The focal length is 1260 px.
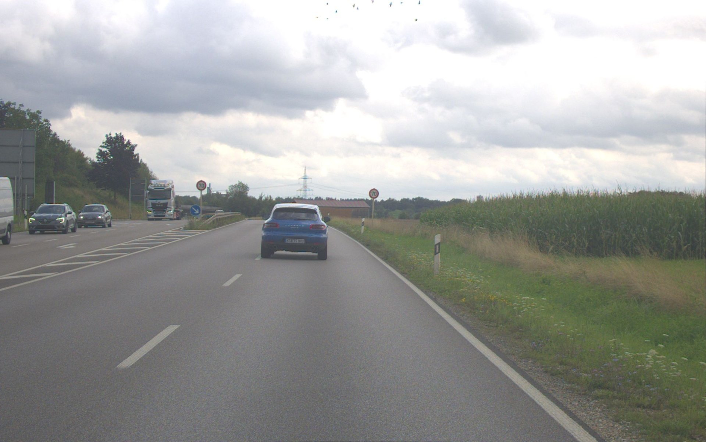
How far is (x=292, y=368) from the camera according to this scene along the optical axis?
11871mm

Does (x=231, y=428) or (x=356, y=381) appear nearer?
(x=231, y=428)

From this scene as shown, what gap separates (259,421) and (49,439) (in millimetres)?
1501

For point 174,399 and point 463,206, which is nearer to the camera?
point 174,399

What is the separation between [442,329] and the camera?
16.1 m

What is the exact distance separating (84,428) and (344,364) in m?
4.11

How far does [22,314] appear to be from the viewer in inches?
688

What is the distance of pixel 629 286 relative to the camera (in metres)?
22.4

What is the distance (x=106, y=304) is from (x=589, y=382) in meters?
9.75

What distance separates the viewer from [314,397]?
33.3ft

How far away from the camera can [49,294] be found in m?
21.1

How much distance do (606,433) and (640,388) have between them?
1903mm

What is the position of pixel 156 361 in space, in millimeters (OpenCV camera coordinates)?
(-1880, 1394, 12229)

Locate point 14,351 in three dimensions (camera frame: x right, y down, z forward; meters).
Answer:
(-3.51, 1.40, 13.18)

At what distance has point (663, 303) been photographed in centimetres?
2006

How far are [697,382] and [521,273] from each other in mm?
19554

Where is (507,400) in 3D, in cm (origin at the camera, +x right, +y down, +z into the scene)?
(125, 146, 1006)

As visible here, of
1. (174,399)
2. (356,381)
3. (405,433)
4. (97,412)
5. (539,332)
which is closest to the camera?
(405,433)

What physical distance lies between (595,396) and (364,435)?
285 cm

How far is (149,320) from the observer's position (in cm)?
1650

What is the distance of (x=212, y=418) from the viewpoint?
359 inches

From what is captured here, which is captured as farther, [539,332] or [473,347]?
[539,332]

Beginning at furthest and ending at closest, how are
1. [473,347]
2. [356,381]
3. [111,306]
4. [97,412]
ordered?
[111,306] > [473,347] > [356,381] > [97,412]
